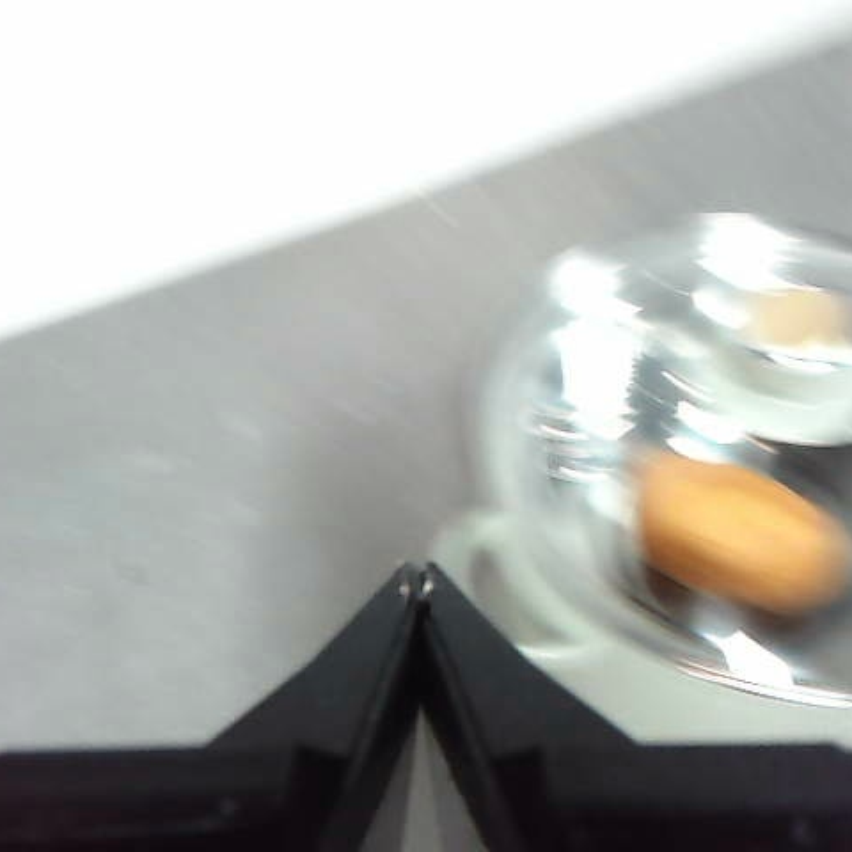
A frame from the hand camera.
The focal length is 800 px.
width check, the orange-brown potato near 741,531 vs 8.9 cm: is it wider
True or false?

false

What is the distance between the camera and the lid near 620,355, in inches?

about 15.8 in

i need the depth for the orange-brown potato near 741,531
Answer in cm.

about 35.3 cm

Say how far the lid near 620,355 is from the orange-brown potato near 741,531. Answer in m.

about 0.103 m

